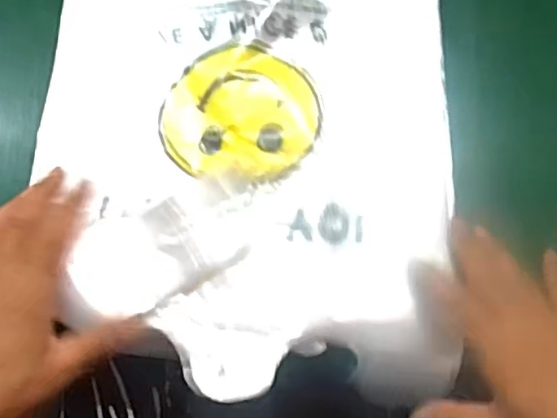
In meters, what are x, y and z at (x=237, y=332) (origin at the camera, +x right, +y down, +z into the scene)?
(-0.028, 0.081, 0.405)

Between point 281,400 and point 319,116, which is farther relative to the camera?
point 281,400

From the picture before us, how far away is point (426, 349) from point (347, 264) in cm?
7.8

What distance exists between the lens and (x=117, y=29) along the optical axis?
0.474m

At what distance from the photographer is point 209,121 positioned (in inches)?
17.61

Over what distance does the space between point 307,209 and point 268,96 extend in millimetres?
88

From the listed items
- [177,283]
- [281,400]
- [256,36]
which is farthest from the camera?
[281,400]

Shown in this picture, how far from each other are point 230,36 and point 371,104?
0.392 ft

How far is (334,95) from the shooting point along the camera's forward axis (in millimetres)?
454

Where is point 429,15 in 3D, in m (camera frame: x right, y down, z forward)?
(0.118, -0.153, 0.478)

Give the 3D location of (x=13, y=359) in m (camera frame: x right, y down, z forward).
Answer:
(-0.152, 0.086, 0.344)

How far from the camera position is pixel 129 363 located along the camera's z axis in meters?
0.543

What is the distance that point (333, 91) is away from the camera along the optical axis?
45.4 centimetres

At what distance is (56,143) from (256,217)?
16.3cm

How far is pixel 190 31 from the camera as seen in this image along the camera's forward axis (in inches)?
18.44

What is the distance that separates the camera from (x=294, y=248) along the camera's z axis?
42.5 cm

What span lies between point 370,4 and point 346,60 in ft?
0.165

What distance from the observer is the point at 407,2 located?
0.474 m

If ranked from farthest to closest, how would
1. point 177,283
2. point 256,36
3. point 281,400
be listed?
point 281,400 → point 256,36 → point 177,283

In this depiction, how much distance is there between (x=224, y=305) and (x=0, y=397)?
14.6 cm

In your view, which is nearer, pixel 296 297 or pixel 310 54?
pixel 296 297

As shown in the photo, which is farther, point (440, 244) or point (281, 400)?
point (281, 400)

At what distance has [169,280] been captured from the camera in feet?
1.358
